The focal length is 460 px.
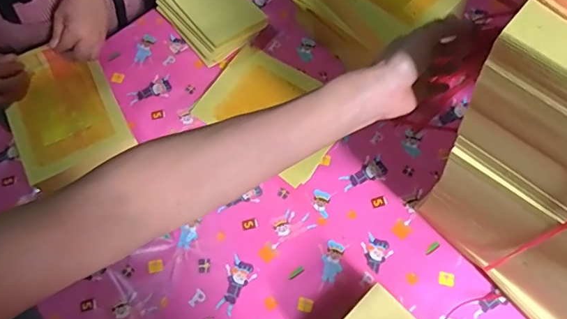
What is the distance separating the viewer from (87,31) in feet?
2.38

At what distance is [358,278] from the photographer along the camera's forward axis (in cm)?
67.3

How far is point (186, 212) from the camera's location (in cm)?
36.3

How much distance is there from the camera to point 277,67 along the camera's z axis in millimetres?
806

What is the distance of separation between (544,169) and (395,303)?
27.3 centimetres

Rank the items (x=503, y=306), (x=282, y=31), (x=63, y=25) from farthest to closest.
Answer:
(x=282, y=31), (x=63, y=25), (x=503, y=306)

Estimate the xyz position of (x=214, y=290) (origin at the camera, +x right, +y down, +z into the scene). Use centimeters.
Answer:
(-10.0, 18.8, 67.5)

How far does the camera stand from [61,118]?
73.7 cm

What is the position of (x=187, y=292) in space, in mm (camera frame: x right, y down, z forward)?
(-139, 192, 676)

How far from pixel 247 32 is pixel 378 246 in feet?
1.35

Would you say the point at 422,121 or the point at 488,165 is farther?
the point at 422,121

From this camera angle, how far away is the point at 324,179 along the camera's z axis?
0.73 meters

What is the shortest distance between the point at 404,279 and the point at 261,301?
20.7cm

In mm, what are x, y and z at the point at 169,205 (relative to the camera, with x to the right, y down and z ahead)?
(-87, 34, 350)

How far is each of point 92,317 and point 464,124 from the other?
567 millimetres

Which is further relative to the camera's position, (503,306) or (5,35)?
(5,35)

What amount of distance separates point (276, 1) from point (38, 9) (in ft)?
1.34

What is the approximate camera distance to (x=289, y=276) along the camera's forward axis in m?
0.68

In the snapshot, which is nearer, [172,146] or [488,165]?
[172,146]

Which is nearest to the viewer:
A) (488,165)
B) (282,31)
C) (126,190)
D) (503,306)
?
(126,190)

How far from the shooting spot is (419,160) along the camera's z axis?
72.8cm

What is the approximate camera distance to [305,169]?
0.73m

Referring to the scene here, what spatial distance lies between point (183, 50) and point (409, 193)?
46.2 cm
